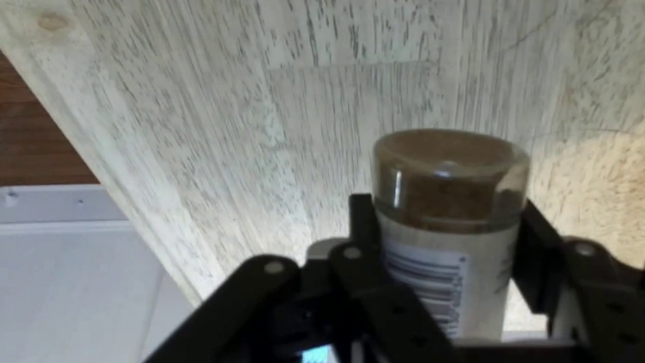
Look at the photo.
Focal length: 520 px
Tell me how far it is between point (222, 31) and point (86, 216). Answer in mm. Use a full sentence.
The vector from point (222, 31) to point (86, 216) has a length of 1773 mm.
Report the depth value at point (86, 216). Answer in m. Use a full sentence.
In camera coordinates, point (86, 216) has a depth of 1.789 m.
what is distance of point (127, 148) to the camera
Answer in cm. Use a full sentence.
Point (127, 148) appears at a camera distance of 25.3 cm.
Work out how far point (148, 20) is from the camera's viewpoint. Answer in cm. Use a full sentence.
Point (148, 20) appears at a camera distance of 19.3 cm.
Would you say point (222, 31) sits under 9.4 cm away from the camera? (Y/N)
N
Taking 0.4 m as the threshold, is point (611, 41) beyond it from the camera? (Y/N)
N
